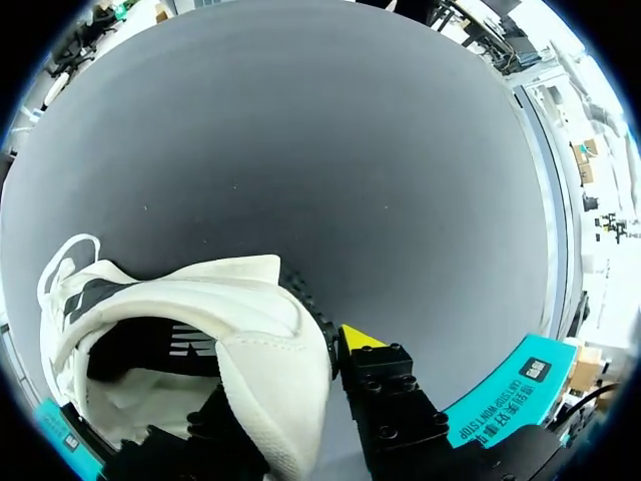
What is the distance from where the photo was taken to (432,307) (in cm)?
17.4

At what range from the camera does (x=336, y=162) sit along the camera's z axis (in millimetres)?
156

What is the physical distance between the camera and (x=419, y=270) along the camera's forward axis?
0.170 metres

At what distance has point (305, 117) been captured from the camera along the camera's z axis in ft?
0.499

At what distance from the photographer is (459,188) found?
18.4 centimetres

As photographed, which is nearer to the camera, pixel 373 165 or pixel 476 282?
pixel 373 165

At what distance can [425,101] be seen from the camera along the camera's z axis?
18.1 cm

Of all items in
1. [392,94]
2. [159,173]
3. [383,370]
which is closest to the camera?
[383,370]

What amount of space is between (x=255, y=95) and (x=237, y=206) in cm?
10.2

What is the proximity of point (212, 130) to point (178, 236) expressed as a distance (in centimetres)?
8.8

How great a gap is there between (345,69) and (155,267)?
25.2 centimetres

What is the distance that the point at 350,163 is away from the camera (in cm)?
15.9

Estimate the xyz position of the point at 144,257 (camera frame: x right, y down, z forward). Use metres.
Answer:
(-0.137, 0.009, 0.125)

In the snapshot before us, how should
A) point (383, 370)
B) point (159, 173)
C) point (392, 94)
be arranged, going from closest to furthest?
point (383, 370) < point (159, 173) < point (392, 94)

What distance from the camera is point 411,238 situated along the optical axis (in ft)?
0.554

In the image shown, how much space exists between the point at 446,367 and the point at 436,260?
0.430 ft

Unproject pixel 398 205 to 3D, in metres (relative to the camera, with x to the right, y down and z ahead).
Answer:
(0.066, -0.033, 0.167)

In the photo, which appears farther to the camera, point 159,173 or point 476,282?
point 476,282

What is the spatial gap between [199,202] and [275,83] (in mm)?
125

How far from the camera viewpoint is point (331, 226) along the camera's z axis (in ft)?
0.507

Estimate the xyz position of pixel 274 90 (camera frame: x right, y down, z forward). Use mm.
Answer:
(-39, -136, 147)

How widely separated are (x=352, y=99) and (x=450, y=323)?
24.1 cm
